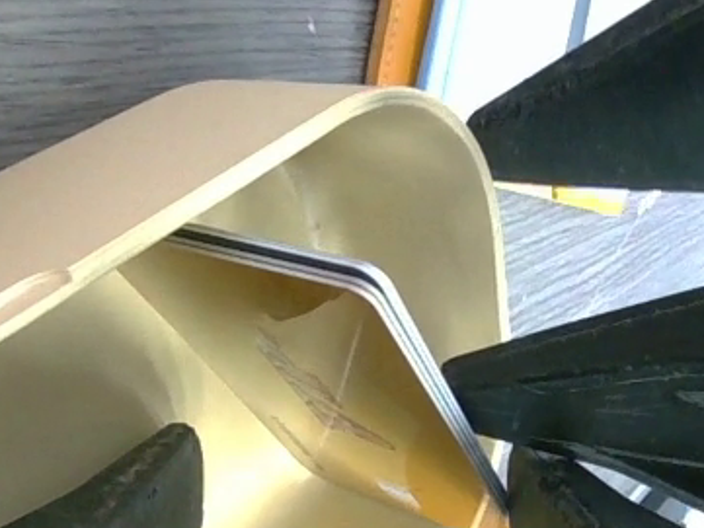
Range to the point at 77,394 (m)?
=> 0.136 m
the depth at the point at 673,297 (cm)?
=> 10.5 cm
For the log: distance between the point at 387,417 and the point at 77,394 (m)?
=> 0.051 m
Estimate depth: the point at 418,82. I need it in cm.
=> 19.2 cm
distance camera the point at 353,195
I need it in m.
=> 0.153 m
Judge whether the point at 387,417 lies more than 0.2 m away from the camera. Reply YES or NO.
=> NO
